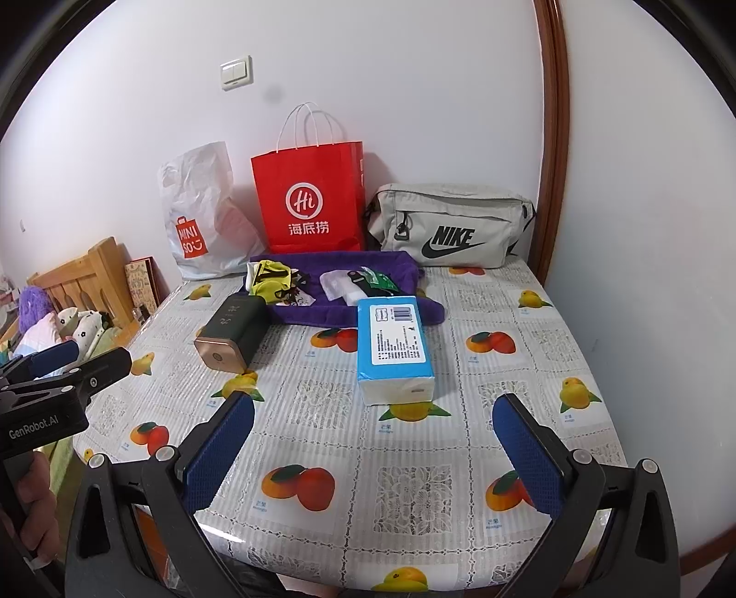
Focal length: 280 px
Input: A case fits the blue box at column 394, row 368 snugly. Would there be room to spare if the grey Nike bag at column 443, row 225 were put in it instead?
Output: No.
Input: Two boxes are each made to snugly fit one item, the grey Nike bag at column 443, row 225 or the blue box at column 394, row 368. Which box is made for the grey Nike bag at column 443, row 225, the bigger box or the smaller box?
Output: The bigger box.
